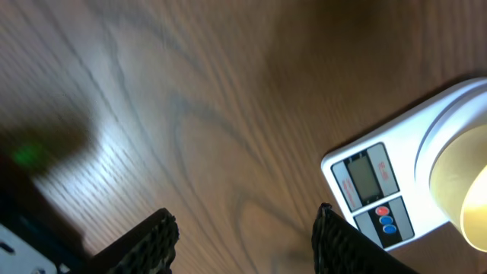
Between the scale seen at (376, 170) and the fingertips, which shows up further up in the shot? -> the scale seen at (376, 170)
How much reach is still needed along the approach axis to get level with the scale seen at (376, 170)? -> 14 centimeters
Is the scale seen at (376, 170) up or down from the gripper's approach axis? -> down
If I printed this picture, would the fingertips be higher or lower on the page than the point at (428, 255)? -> higher
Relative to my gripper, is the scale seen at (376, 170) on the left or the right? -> right
